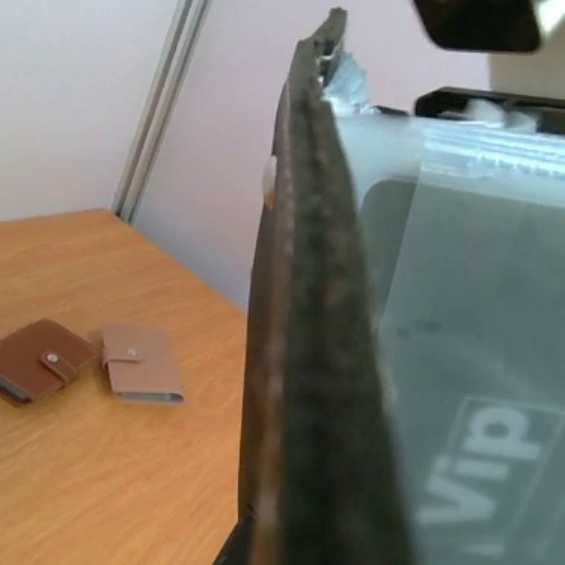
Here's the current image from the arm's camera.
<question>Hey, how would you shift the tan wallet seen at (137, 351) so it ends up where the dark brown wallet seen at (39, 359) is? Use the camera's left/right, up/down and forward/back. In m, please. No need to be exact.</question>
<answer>0.08 m left, then 0.01 m down, then 0.07 m back</answer>
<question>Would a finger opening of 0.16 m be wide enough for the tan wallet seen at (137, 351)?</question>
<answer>Yes</answer>
